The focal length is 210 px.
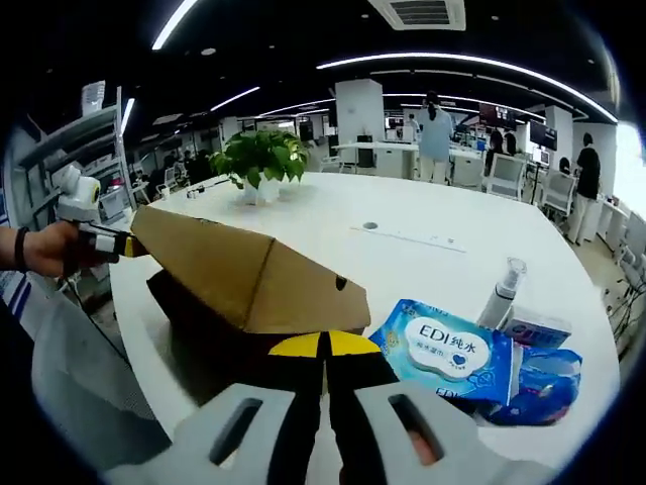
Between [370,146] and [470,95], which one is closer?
[370,146]

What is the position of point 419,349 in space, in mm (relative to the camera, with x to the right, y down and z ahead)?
(100, 116, 186)

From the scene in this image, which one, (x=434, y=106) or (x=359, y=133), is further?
(x=359, y=133)

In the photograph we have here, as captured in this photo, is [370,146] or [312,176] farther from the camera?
[370,146]

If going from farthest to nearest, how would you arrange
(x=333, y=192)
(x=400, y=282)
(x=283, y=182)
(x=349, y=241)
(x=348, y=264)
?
1. (x=283, y=182)
2. (x=333, y=192)
3. (x=349, y=241)
4. (x=348, y=264)
5. (x=400, y=282)

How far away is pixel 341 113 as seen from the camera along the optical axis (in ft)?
16.514

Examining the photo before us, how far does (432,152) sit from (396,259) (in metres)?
2.419

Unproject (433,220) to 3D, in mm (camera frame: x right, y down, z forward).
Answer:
(307, -51, 541)

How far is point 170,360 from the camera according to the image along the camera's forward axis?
0.213 meters

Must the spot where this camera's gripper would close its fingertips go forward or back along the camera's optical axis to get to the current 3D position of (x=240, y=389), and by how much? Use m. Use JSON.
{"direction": "back", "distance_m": 0.073}

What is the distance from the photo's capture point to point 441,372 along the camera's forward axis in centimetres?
15.5

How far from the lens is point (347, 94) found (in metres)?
4.702

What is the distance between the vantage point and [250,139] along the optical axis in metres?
0.615

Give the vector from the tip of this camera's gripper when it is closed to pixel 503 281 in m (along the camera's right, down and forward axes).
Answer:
(0.199, -0.005, 0.053)

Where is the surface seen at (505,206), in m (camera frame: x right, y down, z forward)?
(0.727, -0.129, 0.618)

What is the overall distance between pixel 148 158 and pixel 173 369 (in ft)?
20.714

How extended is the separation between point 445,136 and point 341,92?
3.938 m

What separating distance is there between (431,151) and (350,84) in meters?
3.840

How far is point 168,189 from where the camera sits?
1.242m

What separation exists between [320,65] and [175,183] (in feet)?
13.824

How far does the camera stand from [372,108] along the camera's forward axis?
4.707 meters

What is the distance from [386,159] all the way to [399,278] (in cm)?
294.9

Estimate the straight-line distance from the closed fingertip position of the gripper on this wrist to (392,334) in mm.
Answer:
116

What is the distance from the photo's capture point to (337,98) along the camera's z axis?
4874mm

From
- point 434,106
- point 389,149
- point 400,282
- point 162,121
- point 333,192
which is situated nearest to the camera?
point 400,282

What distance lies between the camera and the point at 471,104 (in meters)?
3.823

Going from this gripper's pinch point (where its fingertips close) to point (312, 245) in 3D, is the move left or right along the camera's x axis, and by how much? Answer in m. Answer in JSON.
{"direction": "left", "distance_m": 0.038}
